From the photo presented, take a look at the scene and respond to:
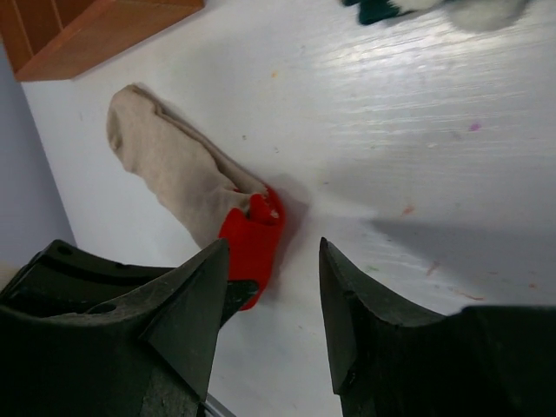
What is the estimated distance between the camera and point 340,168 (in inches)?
6.35

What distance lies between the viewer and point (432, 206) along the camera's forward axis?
136mm

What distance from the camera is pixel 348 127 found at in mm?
151

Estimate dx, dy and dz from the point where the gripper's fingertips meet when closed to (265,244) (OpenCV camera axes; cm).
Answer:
(-0.6, 0.3, 4.3)

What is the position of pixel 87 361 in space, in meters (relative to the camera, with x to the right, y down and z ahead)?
(-0.030, 0.023, 0.051)

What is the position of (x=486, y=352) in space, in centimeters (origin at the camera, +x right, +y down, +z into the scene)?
(1.9, 1.3, 3.1)

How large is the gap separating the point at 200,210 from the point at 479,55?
185 millimetres

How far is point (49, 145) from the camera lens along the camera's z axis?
1.673 ft

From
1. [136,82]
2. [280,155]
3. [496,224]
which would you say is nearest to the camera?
[496,224]

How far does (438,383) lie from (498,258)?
10.4 centimetres

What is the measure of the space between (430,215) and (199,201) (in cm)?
15.4

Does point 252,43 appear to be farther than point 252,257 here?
No

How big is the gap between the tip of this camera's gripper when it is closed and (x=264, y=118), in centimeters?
7.5

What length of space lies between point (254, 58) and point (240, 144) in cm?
5.0

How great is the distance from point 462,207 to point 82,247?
60.8 cm

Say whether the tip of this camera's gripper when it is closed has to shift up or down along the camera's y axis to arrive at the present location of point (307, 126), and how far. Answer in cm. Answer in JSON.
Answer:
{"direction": "up", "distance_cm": 5.8}

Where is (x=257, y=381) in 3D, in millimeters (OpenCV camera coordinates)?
(-23, 149, 289)

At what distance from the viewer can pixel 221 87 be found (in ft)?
0.66

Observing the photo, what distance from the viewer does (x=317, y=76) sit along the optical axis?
0.505 feet

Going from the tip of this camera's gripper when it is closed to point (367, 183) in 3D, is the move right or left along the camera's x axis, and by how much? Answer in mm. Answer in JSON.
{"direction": "right", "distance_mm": 43}

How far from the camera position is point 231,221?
18.1cm

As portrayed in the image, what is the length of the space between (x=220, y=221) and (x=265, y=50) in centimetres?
10.6

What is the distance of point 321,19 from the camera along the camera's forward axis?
0.471 ft

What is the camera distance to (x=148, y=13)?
187mm

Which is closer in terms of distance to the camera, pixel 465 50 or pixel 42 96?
pixel 465 50

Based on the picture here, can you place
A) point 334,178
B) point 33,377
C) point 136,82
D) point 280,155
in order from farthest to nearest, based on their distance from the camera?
point 136,82 → point 280,155 → point 334,178 → point 33,377
